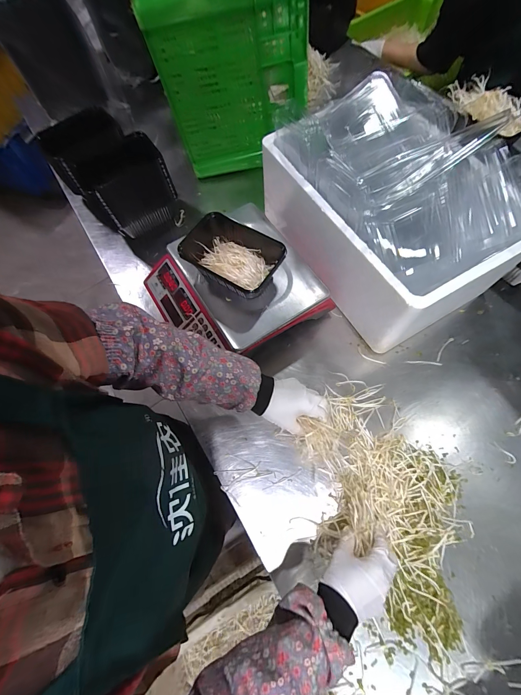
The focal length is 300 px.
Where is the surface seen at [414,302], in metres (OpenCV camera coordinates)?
(0.238, -0.070, 0.465)

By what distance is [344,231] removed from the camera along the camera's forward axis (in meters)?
0.520

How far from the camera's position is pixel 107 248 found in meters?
0.766

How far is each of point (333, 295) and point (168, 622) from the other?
0.593m

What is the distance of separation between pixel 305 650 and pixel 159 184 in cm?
85.7

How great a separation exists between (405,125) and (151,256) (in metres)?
0.604

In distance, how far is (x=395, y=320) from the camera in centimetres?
51.5

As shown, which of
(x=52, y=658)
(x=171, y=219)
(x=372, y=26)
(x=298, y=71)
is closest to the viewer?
(x=52, y=658)

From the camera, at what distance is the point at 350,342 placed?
0.659 m

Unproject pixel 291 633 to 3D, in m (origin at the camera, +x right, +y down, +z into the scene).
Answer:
(0.037, 0.336, 0.354)

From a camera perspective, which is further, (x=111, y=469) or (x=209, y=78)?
(x=209, y=78)

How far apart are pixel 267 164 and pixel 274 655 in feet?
2.628

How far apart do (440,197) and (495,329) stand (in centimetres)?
33.2

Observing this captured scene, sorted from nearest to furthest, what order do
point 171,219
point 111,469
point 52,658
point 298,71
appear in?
1. point 52,658
2. point 111,469
3. point 298,71
4. point 171,219

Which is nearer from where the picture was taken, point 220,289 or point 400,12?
point 220,289

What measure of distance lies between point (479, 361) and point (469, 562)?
0.370 m

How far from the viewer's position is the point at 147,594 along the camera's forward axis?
29.0 centimetres

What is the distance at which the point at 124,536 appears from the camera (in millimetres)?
280

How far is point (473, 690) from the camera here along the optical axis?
44.8 centimetres

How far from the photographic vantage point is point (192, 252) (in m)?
0.591

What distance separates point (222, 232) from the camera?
591 millimetres

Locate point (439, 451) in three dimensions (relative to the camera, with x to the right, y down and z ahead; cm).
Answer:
(33.6, 19.6, 56.7)
